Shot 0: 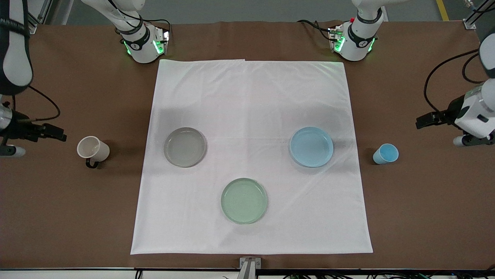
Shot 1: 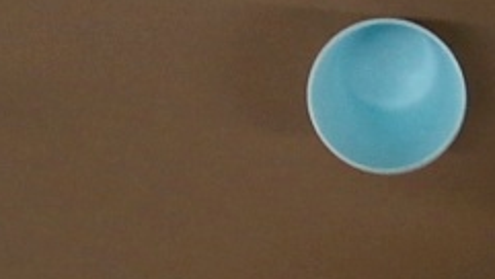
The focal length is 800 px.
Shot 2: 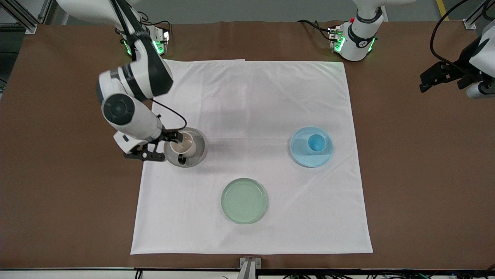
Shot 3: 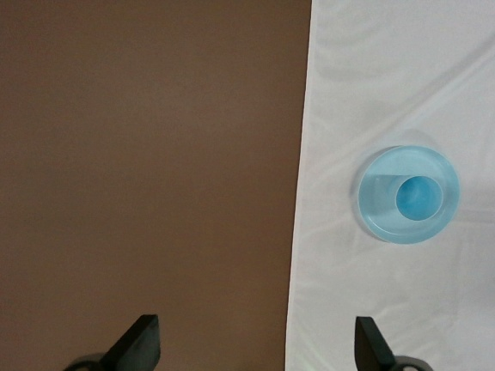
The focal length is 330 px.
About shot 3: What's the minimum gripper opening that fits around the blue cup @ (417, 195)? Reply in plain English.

About 7.3 in, judging by the image.

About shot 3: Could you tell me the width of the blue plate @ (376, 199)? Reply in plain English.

7.4 in wide.

